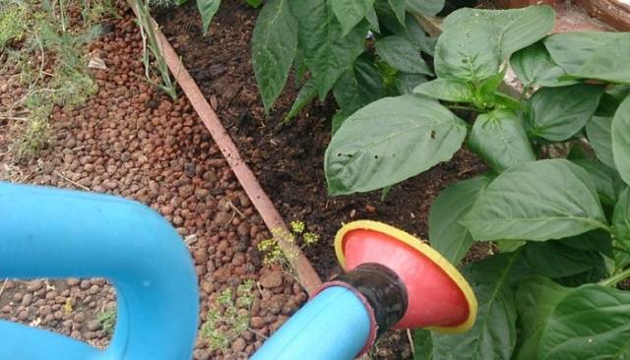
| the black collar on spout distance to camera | 67.8 cm |
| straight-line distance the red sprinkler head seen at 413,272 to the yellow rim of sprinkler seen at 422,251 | 1.6 cm |
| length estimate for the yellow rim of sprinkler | 9.9 cm |
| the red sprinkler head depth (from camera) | 71.1 cm |
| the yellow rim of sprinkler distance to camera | 70.6 cm |
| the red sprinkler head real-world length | 10.7 cm |
